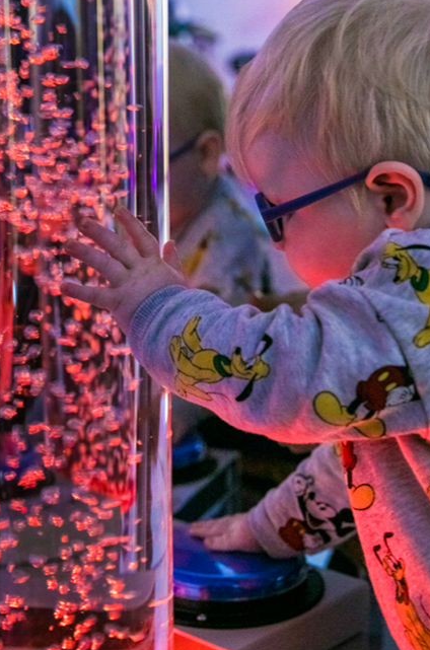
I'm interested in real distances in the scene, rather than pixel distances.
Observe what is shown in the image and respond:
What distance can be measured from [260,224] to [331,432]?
1.06 m

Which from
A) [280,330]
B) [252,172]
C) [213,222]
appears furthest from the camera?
[213,222]

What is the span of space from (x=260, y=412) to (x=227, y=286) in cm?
85

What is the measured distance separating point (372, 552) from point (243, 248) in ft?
2.82

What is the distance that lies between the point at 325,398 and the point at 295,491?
276 millimetres

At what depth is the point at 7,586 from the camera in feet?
1.86

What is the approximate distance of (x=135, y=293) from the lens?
1.81 ft

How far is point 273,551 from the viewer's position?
2.41 feet

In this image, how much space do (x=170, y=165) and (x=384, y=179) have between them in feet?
2.48

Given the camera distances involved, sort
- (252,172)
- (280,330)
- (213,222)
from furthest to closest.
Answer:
(213,222) → (252,172) → (280,330)

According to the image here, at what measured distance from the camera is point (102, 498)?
57cm

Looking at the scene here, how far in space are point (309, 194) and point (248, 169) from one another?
61 mm

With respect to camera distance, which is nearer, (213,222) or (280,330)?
(280,330)

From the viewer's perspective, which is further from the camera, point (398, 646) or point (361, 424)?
point (398, 646)

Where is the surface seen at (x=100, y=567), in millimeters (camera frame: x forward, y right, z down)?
(576, -75, 160)

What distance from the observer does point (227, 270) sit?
1382mm

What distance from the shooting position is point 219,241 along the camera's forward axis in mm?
1385

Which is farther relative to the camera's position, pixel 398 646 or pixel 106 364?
pixel 398 646

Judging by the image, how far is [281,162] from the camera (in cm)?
61

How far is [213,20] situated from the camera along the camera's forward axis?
2.11 m

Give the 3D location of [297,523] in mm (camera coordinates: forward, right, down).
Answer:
(739, 70, 168)

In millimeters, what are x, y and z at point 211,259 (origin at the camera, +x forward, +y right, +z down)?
(1373, -6, -104)

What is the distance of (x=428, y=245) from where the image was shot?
1.76ft
